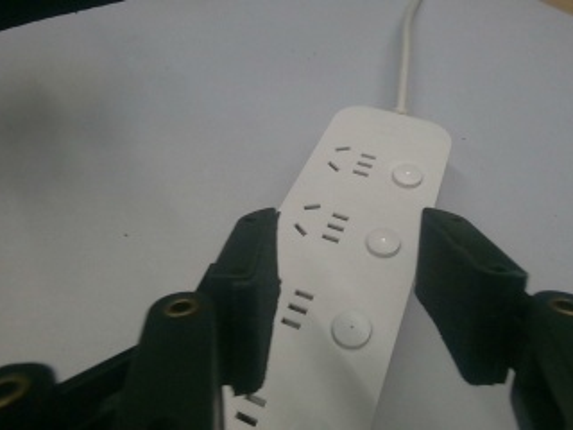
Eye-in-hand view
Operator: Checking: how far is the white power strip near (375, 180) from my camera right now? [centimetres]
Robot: 19.2 centimetres
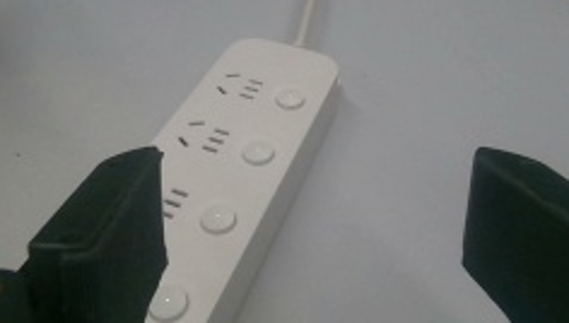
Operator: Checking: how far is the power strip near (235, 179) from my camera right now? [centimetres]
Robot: 23.9 centimetres
